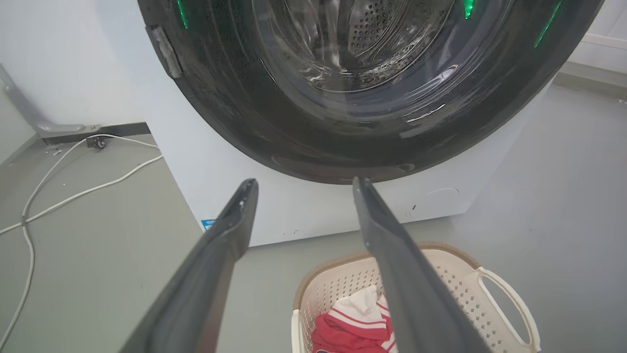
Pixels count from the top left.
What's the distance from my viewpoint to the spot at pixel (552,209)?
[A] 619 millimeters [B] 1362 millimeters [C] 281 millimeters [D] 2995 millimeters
A
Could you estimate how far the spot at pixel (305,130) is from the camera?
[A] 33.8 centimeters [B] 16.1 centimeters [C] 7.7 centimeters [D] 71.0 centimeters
A
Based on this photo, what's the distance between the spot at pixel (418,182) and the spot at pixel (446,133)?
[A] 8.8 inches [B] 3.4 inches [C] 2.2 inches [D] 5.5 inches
D
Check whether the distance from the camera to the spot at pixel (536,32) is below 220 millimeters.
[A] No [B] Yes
A
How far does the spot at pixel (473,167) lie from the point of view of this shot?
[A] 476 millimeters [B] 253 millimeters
A
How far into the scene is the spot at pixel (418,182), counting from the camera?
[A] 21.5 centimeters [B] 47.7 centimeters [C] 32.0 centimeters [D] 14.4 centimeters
B
